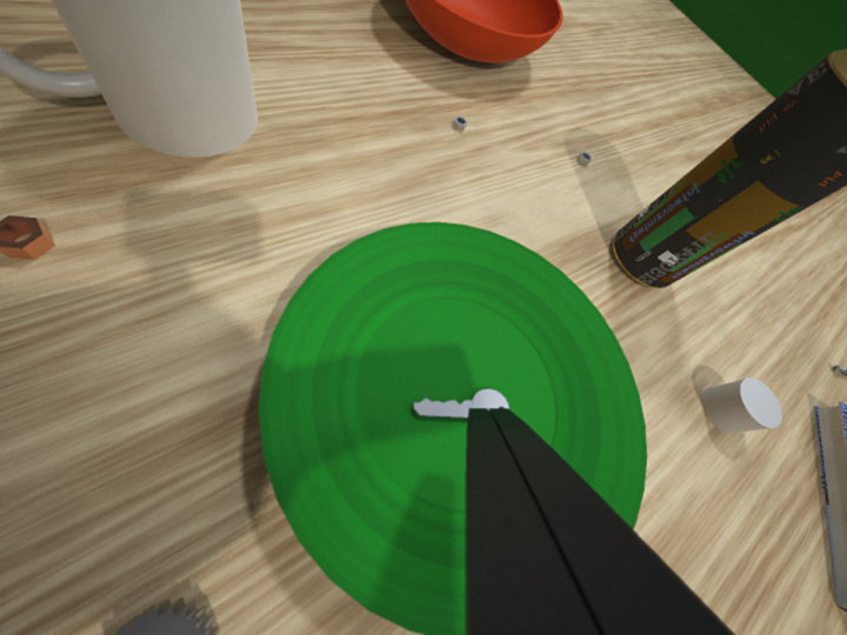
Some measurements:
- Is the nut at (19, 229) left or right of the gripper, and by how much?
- left by 20.1 cm
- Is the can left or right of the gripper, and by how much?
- right by 13.7 cm
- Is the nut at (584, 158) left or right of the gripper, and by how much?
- right by 10.6 cm
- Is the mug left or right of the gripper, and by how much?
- left by 14.2 cm
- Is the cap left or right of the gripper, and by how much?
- right by 15.6 cm
